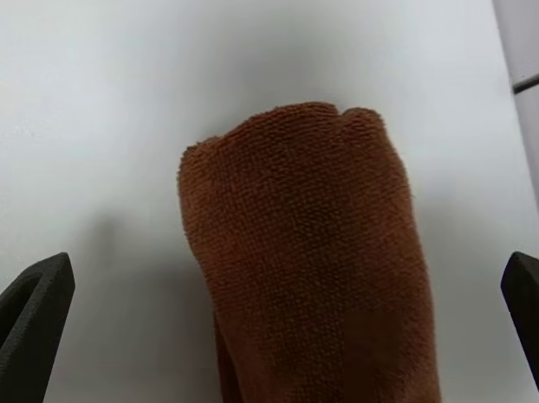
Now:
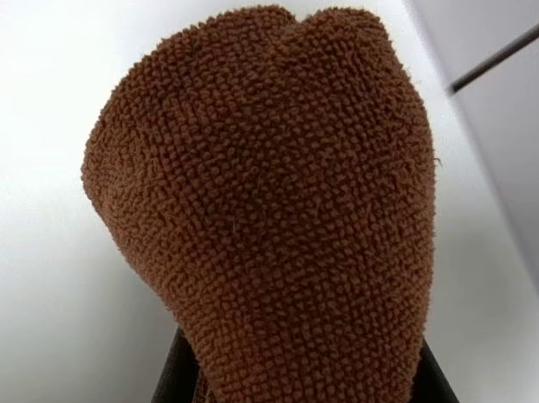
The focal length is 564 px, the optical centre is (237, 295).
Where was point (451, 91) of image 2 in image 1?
[514, 91]
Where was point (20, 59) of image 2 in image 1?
out of view
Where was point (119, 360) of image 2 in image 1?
[151, 278]
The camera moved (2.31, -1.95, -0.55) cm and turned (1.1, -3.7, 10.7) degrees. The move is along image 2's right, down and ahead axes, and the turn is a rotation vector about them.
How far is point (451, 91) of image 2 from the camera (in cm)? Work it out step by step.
In image 1: (514, 91)
Lens distortion: small
With the camera's turn undone = (514, 91) rotated by (-1.1, 3.7, -10.7) degrees = (515, 44)
Parallax in x = 515 - 451 = 64 px
Pixels from centre = 515 - 237 = 278 px
Depth = (focal length × move right - pixels from centre × move ahead) / parallax = (564 × 2.31 - 278 × (-0.55)) / 64 = (1302.84 - (-152.9)) / 64 = 1455.74 / 64 = 22.7 cm
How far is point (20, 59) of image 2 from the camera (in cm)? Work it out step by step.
In image 1: out of view, so can't triangulate
Depth by eye ≈ 18.5 cm
